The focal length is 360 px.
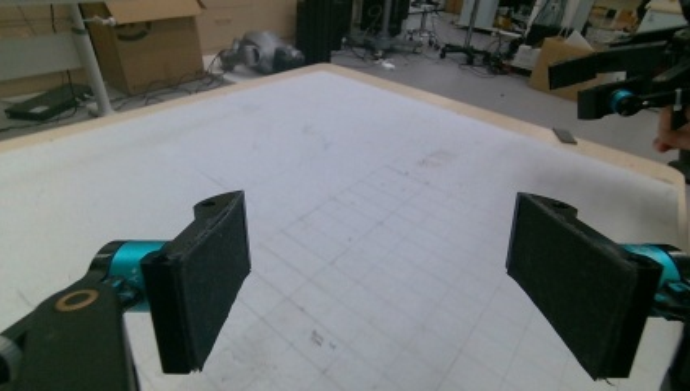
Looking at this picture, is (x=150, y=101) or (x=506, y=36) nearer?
(x=150, y=101)

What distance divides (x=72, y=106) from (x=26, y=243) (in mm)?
2137

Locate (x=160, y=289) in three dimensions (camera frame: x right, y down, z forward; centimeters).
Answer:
(-3.3, 1.7, 6.3)

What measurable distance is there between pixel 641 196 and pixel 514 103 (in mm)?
2490

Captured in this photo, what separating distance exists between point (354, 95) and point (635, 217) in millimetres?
363

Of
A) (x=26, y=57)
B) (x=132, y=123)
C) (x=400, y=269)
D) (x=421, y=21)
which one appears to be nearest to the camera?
(x=400, y=269)

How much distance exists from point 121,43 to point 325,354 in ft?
7.808

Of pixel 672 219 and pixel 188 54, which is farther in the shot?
pixel 188 54

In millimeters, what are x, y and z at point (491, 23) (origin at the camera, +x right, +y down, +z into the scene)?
(1592, -1865, 3816)

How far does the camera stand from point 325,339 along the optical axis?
195mm

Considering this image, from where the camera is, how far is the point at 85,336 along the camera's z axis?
0.052 m

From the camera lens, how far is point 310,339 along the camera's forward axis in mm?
194

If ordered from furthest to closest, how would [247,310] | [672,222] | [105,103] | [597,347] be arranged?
[105,103]
[672,222]
[247,310]
[597,347]

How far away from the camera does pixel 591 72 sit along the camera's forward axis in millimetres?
328

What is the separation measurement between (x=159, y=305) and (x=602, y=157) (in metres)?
0.501

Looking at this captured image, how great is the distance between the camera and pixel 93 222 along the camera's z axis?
258 millimetres

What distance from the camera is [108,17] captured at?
186.6cm

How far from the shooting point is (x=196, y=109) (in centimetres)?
43.5

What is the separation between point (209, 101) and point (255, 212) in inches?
9.78

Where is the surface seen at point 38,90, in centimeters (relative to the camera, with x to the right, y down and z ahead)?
(-170.7, -58.6, 195.4)

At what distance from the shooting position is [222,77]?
244.9 cm

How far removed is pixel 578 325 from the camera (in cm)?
7.2

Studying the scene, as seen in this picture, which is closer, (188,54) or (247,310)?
(247,310)
